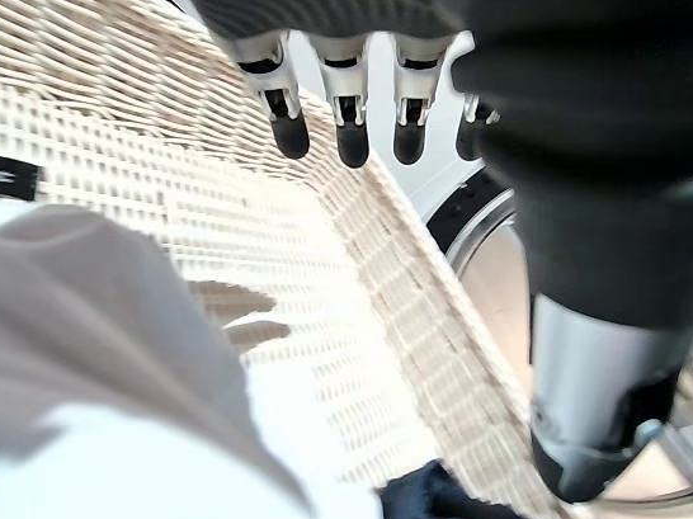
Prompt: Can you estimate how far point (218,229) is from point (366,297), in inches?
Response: 5.3 in

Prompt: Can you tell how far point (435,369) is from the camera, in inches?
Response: 11.5 in

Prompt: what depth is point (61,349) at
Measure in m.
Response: 0.123 m

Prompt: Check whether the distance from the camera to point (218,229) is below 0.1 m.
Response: nope

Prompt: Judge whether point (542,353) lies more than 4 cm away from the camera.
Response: yep

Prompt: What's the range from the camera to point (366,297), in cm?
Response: 33.5 cm

